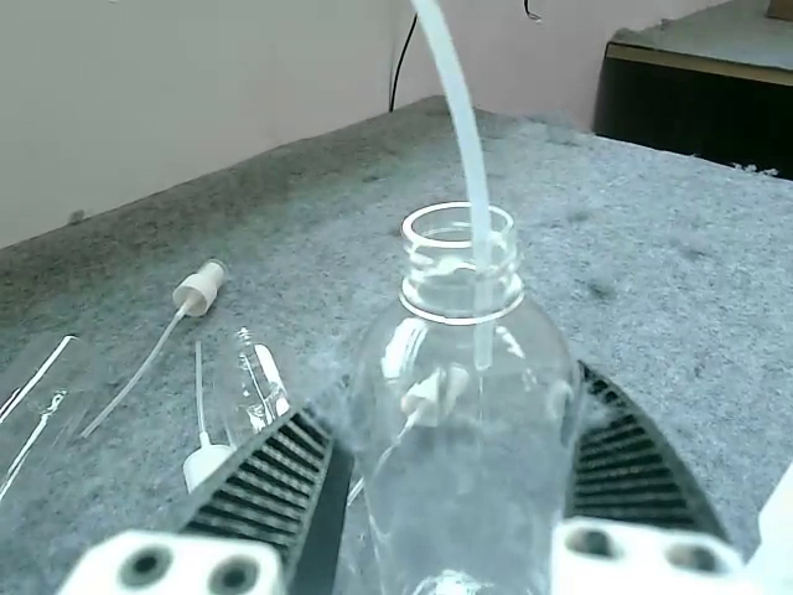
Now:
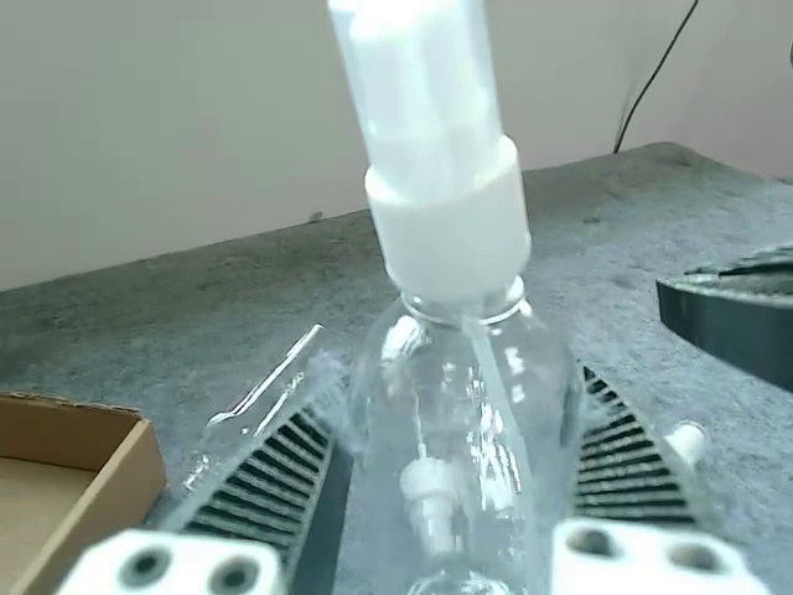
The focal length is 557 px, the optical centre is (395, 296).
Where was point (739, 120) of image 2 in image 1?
[497, 68]
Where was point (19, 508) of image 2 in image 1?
out of view
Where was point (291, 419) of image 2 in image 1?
on the gripper
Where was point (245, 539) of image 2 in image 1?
on the gripper
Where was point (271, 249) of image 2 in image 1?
[24, 262]
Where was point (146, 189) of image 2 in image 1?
out of view
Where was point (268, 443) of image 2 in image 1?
on the gripper
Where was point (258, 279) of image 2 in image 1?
[9, 298]
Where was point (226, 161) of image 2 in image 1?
out of view
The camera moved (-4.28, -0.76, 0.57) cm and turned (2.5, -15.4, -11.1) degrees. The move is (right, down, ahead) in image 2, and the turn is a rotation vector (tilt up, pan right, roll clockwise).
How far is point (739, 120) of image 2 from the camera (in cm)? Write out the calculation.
Match in image 1: (497, 68)
Lens distortion: small
Without the rotation = (497, 68) rotated by (-2.5, 15.4, 11.1) degrees = (705, 115)
Parallax in x = 705 - 739 = -34 px
Pixels from centre = 705 - 395 = 310 px
Depth = (focal length · move right - pixels from centre · move ahead) / parallax = (557 · (-4.28) - 310 · 0.57) / (-34) = (-2383.96 - 176.7) / (-34) = -2560.66 / (-34) = 75.3 cm
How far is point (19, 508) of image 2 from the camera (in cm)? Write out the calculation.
Match in image 1: out of view, so can't triangulate
Estimated depth ≈ 24.9 cm
